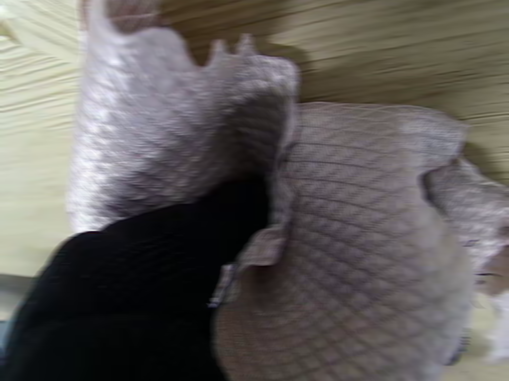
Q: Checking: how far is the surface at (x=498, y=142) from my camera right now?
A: 0.092 m
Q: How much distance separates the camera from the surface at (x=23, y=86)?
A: 0.083 m
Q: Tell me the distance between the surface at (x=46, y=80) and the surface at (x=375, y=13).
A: 0.085 m
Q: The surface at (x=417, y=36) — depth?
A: 0.071 m
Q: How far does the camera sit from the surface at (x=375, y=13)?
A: 0.068 m
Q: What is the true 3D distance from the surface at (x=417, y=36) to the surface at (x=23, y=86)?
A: 0.104 m
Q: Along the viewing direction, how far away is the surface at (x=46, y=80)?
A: 0.081 m
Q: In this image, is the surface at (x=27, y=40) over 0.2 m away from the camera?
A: No
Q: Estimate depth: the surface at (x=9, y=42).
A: 0.073 m
